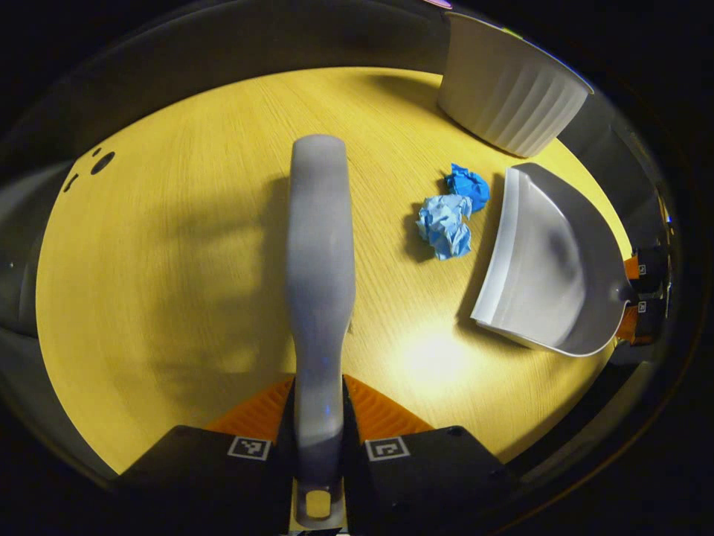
Relative to the camera, the yellow wooden bench at (179,298) sits at a depth of 5.4 inches.
Relative to the camera, the spot at pixel (480,279) sits at a depth of 6.8 inches.
Relative to the camera, the spot at pixel (277,398) sits at a depth of 3.8 inches.
Relative to the camera, the spot at pixel (363,144) sits at a depth of 7.9 inches.
Relative to the camera, the spot at pixel (230,440) sits at a depth of 2.1 inches.
Relative to the camera, the spot at pixel (260,350) sits at a depth of 5.4 inches.
